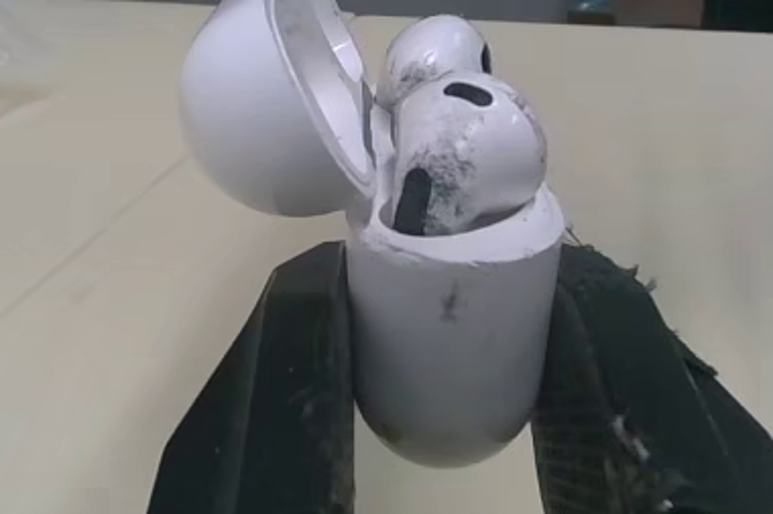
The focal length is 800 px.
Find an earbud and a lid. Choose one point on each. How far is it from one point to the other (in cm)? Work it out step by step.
Earbud: pixel (472, 143), depth ≈ 6.9 cm
Lid: pixel (277, 102), depth ≈ 7.0 cm
Offset in the image plane ≈ 1.7 cm
Depth offset = 7.0 - 6.9 = 0.1 cm
Distance = √(offset in the image plane² + depth offset²) = √(1.7² + 0.1²) = 1.7 cm
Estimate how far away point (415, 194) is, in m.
0.070
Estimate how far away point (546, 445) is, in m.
0.076
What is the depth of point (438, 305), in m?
0.070
